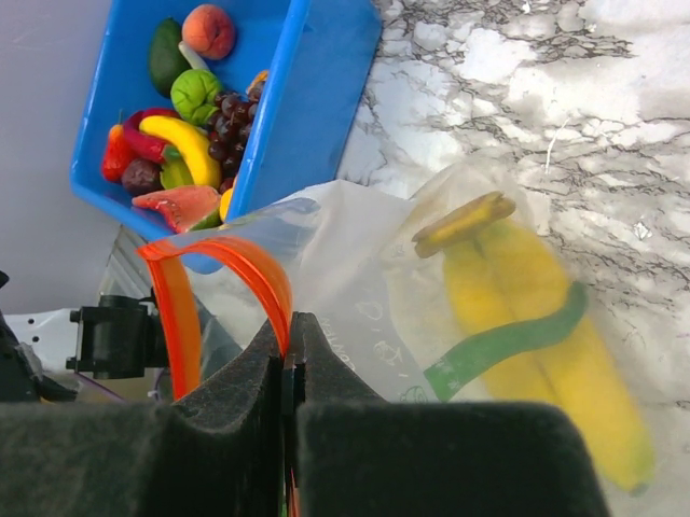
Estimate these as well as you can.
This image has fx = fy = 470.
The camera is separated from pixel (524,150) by 13.8 in.
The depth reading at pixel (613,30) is 12.8 in.
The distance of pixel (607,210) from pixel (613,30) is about 4.9 in.
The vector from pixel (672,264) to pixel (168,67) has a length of 22.7 in.
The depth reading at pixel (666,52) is 11.9 in.
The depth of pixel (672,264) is 11.3 in.
